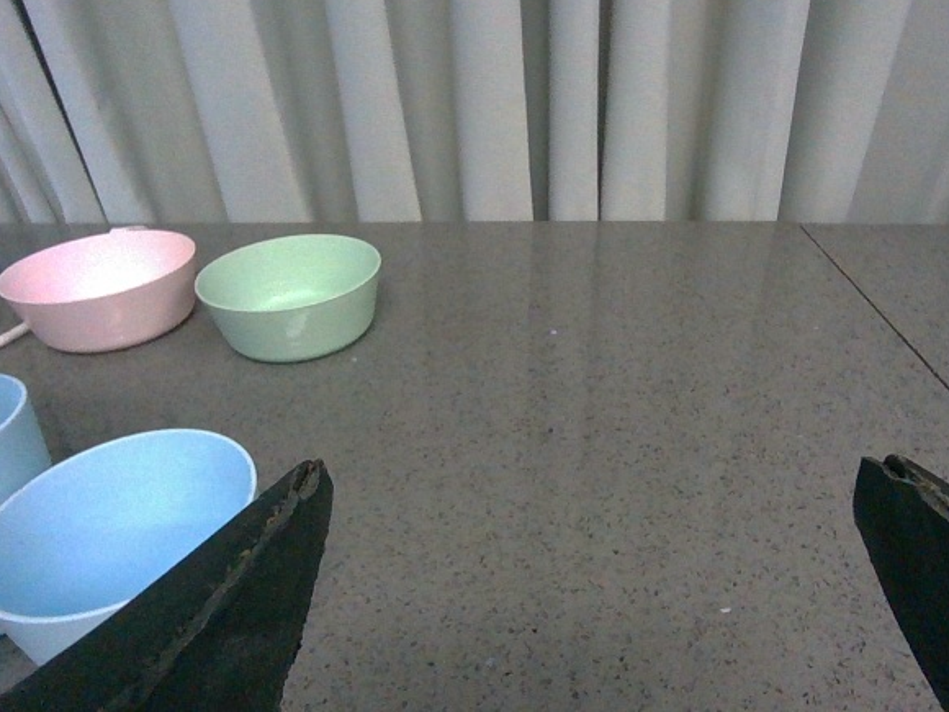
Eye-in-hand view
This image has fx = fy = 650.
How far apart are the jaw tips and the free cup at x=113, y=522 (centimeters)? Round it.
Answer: approx. 21 cm
